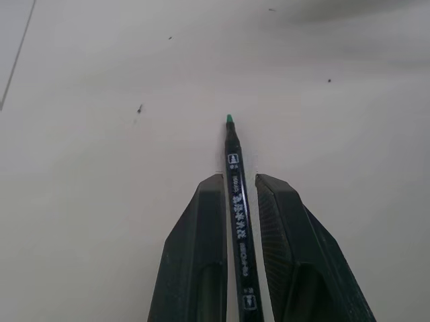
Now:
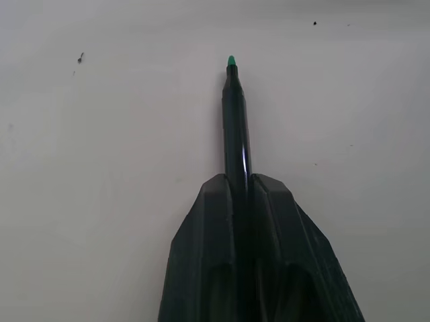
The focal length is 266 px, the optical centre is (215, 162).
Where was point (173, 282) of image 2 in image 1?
on the gripper
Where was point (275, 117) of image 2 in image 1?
[289, 158]
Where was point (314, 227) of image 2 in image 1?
on the gripper
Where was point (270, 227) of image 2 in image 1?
on the gripper
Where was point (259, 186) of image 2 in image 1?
on the gripper
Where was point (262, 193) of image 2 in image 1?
on the gripper
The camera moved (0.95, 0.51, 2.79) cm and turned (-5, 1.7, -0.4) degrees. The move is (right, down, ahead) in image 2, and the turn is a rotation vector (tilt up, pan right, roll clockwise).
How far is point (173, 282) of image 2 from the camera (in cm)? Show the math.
Match in image 1: it moves with the camera, so can't triangulate
Estimated depth ≈ 5.8 cm
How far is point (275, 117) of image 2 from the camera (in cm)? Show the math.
Match in image 1: (289, 158)
Lens distortion: small
Without the rotation = (289, 158) rotated by (5, -1.7, 0.4) degrees = (281, 135)
Parallax in y = 135 - 117 = 18 px
Pixels from centre = 135 - 162 = -27 px
Depth = (focal length · move down - pixels from centre · move ahead) / parallax = (266 · 0.51 - (-27) · 2.79) / 18 = (135.66 - (-75.33)) / 18 = 210.99 / 18 = 11.7 cm
